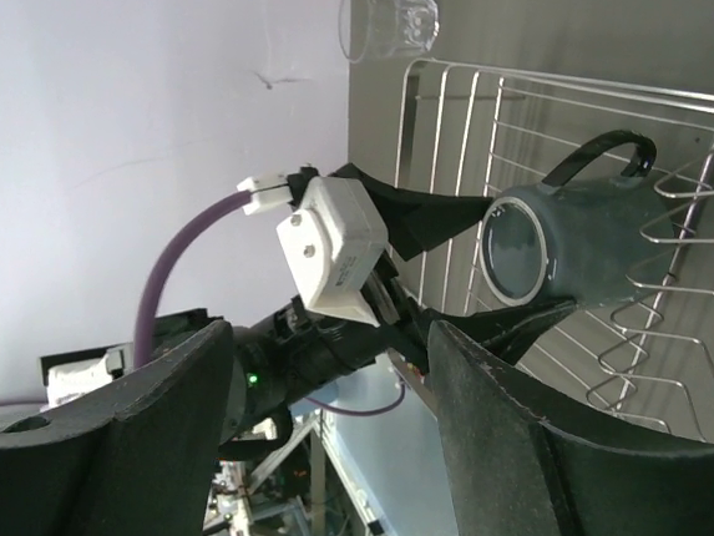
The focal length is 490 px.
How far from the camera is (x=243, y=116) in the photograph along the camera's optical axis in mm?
796

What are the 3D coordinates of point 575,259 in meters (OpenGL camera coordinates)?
(0.127, 0.005, -0.288)

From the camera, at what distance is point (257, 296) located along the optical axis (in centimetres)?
94.1

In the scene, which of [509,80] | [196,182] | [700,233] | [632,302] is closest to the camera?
[700,233]

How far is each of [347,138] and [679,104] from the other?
628mm

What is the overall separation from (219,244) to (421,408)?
446 millimetres

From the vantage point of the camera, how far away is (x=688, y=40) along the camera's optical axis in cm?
30.9

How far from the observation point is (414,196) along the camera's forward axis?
0.321m

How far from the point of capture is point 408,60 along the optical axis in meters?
0.608

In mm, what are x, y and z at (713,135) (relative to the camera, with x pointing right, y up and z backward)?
(221, 83, -306)

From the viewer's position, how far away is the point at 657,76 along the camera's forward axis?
1.083 feet

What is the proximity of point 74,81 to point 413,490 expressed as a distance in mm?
803

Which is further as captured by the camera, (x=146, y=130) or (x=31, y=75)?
(x=146, y=130)

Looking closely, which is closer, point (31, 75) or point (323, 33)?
point (31, 75)

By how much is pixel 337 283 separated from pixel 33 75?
672 millimetres

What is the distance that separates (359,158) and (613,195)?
51.2cm

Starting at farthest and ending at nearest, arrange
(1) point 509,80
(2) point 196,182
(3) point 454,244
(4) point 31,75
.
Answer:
1. (2) point 196,182
2. (4) point 31,75
3. (3) point 454,244
4. (1) point 509,80

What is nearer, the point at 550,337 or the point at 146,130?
the point at 550,337

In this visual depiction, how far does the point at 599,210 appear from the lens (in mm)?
305

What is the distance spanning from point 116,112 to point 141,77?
0.211 feet

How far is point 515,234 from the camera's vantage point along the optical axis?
317mm

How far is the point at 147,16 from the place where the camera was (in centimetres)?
68.3

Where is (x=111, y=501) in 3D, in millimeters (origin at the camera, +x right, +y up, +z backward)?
(-34, -32, -66)
